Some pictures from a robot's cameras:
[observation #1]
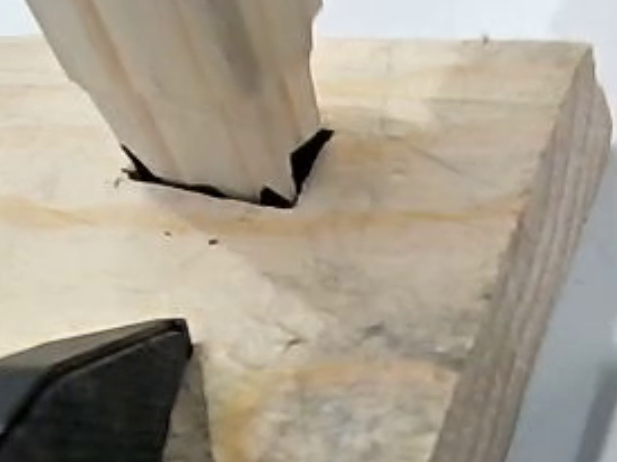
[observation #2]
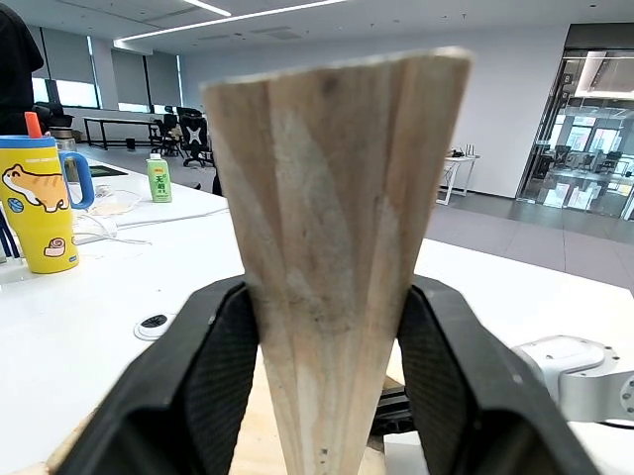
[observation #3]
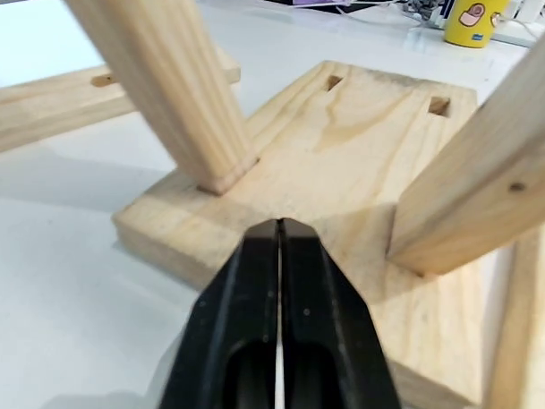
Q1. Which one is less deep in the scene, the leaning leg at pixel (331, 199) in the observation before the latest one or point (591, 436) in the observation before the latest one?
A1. The leaning leg at pixel (331, 199) in the observation before the latest one

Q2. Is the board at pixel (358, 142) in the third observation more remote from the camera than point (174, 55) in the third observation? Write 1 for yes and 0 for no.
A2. 1

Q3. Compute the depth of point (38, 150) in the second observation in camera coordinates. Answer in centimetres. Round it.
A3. 43 cm

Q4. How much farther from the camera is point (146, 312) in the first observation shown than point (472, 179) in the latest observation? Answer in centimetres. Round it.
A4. 4 cm

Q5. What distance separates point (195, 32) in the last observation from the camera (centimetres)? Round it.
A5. 10 cm

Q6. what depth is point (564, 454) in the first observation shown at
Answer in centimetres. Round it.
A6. 10 cm

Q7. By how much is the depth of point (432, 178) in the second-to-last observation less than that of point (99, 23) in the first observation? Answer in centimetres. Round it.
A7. 5 cm

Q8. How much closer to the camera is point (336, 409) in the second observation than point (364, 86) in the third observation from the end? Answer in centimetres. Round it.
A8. 3 cm

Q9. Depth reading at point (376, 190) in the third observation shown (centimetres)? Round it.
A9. 13 cm

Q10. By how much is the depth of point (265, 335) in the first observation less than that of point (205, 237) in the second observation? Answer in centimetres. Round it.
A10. 58 cm

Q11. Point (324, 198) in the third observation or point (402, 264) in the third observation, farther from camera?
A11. Point (324, 198) in the third observation

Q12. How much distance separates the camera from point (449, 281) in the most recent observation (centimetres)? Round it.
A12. 10 cm

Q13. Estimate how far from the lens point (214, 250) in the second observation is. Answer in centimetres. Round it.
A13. 62 cm

